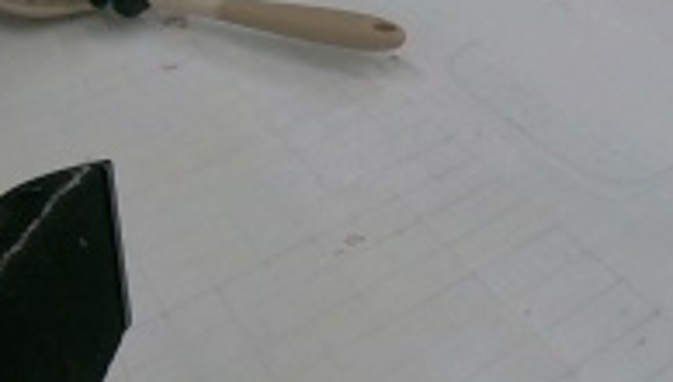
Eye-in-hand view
the point at column 421, row 269 z distance from camera - 12.8 inches.
farther-by the point at column 619, row 22 vs the point at column 626, row 234 - 4.8 inches.
depth to the point at column 334, row 95 - 16.7 inches.
the point at column 192, row 36 distance from viewpoint - 19.2 inches.
straight-line distance the point at column 421, row 269 to the point at column 626, row 234 - 3.6 inches.
depth reading for the point at column 133, row 57 - 18.7 inches.
